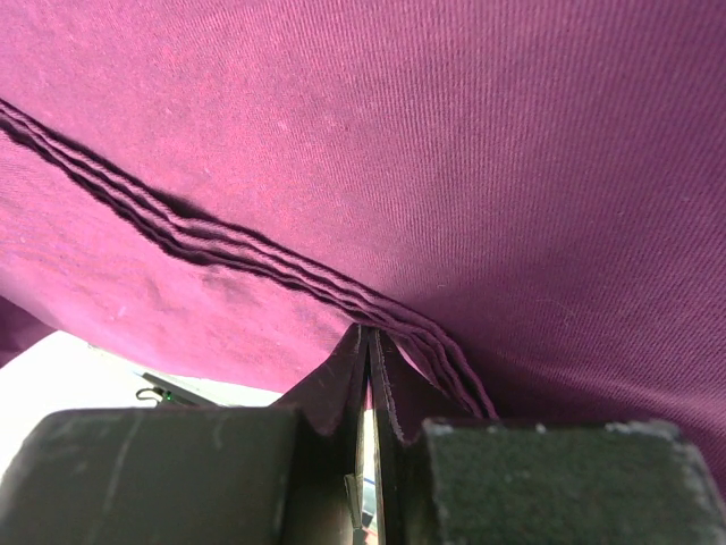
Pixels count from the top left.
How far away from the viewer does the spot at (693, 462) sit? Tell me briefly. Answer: Along the camera's viewing axis, the spot at (693, 462) is 3.1 centimetres out.
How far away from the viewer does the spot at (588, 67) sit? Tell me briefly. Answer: Along the camera's viewing axis, the spot at (588, 67) is 5.5 centimetres out.
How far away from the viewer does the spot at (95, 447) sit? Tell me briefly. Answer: Along the camera's viewing axis, the spot at (95, 447) is 3.2 centimetres out.
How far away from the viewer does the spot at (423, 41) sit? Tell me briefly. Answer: Along the camera's viewing axis, the spot at (423, 41) is 6.2 centimetres out.
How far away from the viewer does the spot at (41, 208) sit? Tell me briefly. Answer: Along the camera's viewing axis, the spot at (41, 208) is 17.7 centimetres out.
